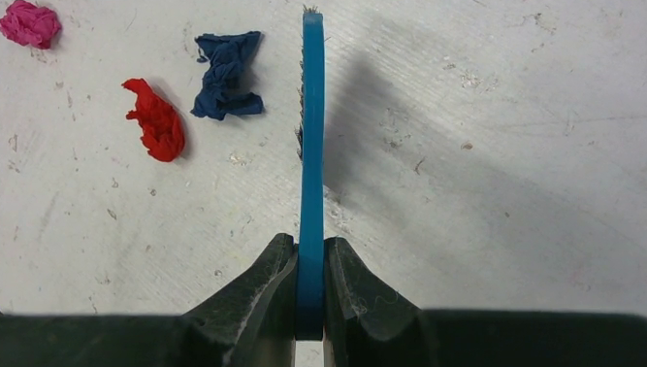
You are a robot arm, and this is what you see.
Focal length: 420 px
<question>How far away from the viewer does the spot at (383, 226) sit in inches? Round it.</question>
<answer>About 10 inches.</answer>
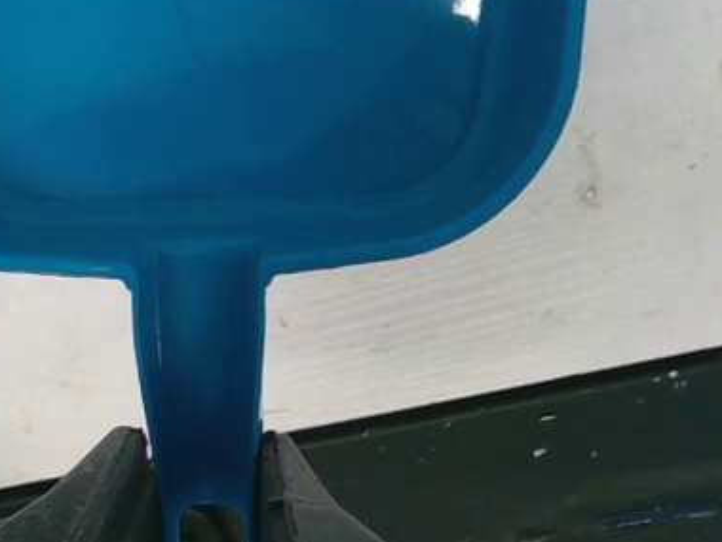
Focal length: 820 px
<question>How far away from the viewer does the spot at (420, 461) sit in inches? Round it.</question>
<answer>About 11 inches.</answer>
